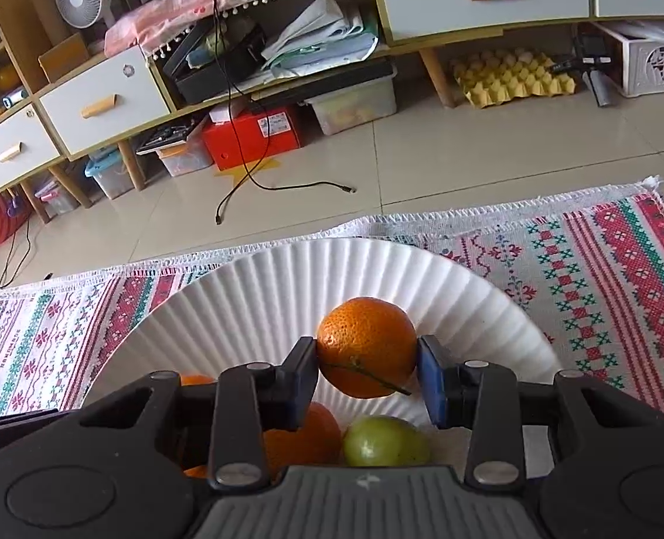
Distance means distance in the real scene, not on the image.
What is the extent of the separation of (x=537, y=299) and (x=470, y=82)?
942 mm

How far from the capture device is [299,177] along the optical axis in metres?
0.965

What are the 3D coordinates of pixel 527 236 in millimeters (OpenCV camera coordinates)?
(106, -17, 220)

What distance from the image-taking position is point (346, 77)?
0.939 metres

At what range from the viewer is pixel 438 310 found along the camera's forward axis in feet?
0.564

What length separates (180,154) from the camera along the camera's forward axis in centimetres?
107.9

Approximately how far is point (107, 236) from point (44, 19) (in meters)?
0.658

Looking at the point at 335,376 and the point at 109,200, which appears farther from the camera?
the point at 109,200

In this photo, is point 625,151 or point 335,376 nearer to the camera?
point 335,376

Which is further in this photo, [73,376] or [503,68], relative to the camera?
[503,68]

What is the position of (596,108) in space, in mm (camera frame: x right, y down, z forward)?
(619, -377, 841)

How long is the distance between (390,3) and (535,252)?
0.786 metres

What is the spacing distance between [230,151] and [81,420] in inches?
41.33

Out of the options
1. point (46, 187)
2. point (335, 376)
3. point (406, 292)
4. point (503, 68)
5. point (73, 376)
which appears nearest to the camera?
point (335, 376)

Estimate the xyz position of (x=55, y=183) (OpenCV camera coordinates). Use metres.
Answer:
(-0.882, -0.257, 1.166)

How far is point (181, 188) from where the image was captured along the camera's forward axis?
1.103 metres

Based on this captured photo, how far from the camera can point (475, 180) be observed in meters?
0.793

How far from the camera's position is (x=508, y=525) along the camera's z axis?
0.046 meters

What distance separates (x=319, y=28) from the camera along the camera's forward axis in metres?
0.862

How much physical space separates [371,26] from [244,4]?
0.921ft

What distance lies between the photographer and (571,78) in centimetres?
88.8

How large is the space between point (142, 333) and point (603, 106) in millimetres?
1049

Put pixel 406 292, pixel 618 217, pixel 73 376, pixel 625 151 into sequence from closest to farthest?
1. pixel 406 292
2. pixel 618 217
3. pixel 73 376
4. pixel 625 151
